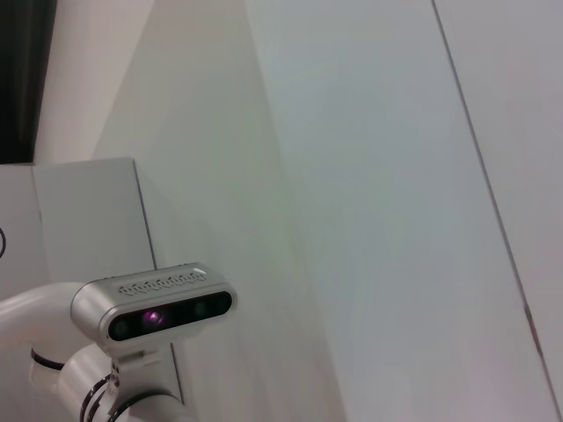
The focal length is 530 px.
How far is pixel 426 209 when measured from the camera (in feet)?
2.15

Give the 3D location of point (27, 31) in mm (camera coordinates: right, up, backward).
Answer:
(-1871, 1309, -3874)

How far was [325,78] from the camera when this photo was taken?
0.81m

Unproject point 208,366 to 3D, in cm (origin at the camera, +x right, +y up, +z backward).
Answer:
(-25.4, -49.3, -171.3)

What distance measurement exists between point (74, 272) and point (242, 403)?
88.2cm

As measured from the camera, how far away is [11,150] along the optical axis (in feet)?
15.40

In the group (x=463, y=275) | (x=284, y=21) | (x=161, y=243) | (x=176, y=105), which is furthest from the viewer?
(x=161, y=243)

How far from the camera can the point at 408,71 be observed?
66.3 centimetres

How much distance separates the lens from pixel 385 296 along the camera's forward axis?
73.9 cm

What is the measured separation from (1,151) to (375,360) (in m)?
4.68

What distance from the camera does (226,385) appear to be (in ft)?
5.23

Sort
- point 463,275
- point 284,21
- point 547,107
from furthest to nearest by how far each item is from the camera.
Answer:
1. point 284,21
2. point 463,275
3. point 547,107

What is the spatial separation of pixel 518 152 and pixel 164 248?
1.60m

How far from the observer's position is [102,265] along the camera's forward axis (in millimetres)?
2047

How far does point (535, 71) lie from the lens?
20.62 inches

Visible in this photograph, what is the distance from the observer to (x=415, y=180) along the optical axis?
66.7 centimetres

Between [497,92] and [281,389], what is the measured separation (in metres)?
0.94

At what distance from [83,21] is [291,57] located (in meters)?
2.17

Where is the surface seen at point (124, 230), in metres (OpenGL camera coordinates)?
(-0.649, -0.073, -2.131)

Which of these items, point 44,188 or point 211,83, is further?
point 44,188

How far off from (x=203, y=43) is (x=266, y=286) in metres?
0.68

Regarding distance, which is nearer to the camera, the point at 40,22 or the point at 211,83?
the point at 211,83

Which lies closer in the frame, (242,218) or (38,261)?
(242,218)
